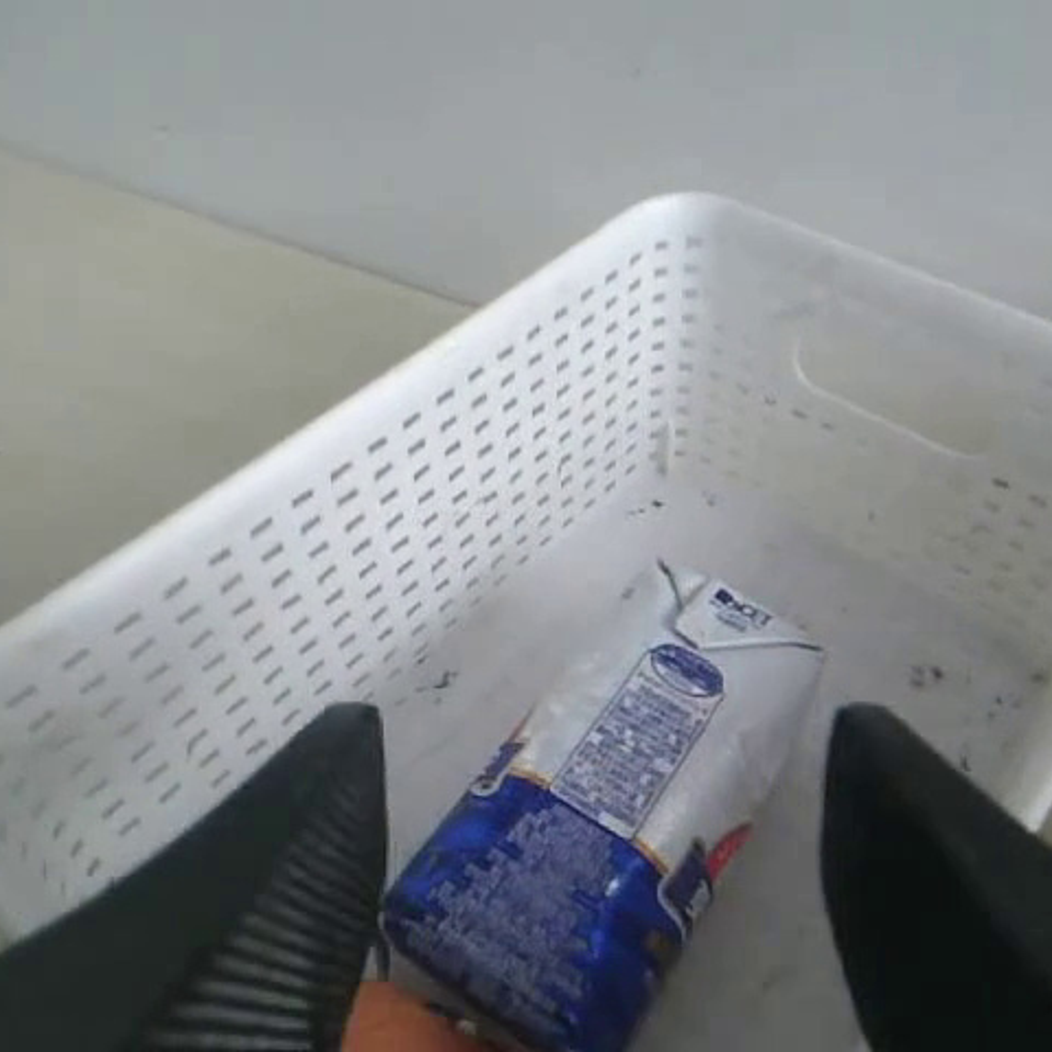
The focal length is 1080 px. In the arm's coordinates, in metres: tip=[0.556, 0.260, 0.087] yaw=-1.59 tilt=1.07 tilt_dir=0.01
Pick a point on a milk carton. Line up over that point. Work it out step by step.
Milk carton: pixel (605, 825)
Where the gripper would land: (622, 996)
Offset right in the picture ≈ -0.003 m
Offset up in the picture ≈ 0.027 m
Picture right, in the arm's axes = (cos(yaw), sin(yaw)) = (cos(-1.59), sin(-1.59)) = (-0.019, -1.000)
Picture up, in the arm's axes = (-sin(yaw), cos(yaw)) = (1.000, -0.019)
Move = offset right × picture right + offset up × picture up = -0.003 × (-0.019, -1.000) + 0.027 × (1.000, -0.019) = (0.027, 0.002) m
Target = tip + move = (0.556, 0.260) + (0.027, 0.002) = (0.583, 0.262) m
Length of the move = √(0.027² + 0.002²) = 0.027 m
Already lined up (within 0.02 m)? 0.027 ≥ 0.02, so no
